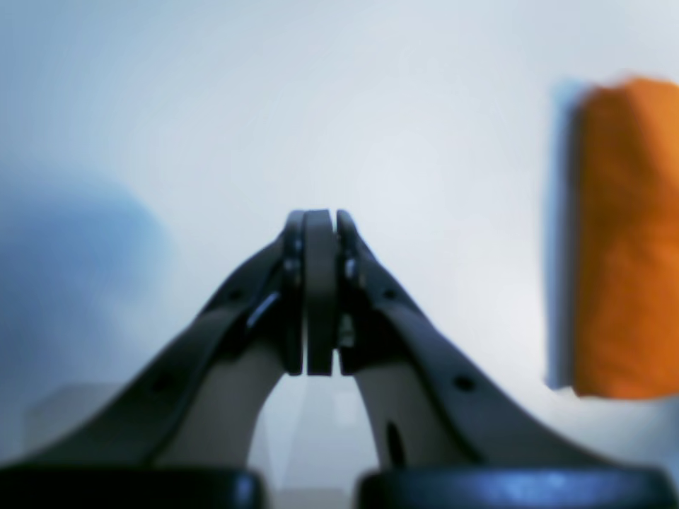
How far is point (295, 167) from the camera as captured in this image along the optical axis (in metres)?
0.187

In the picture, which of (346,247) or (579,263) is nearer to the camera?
(346,247)

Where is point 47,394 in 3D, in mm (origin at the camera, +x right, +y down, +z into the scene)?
(-130, 63, 162)

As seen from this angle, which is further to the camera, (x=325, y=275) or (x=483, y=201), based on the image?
(x=483, y=201)

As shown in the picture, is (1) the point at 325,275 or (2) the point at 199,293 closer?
(1) the point at 325,275

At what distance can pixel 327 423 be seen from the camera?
173 mm

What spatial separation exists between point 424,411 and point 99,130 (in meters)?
0.191

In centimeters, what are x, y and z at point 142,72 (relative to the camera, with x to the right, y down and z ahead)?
(-9.6, -8.9, 18.2)

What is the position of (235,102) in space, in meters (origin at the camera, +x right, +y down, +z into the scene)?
(-0.051, -0.074, 0.186)

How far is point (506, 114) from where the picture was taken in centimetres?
20.2

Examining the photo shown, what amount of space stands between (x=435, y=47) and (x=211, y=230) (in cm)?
14.6

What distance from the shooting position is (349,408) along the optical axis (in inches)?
6.93

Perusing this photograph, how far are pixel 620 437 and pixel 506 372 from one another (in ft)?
0.221

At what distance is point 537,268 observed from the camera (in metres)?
0.198

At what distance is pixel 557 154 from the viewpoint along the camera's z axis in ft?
0.672

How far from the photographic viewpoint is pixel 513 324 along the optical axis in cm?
19.4

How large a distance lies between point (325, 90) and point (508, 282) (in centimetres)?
13.2

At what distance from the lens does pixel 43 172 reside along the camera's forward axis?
171 mm

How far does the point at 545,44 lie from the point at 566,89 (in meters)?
0.026

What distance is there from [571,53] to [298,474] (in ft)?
0.820

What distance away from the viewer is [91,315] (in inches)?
6.59
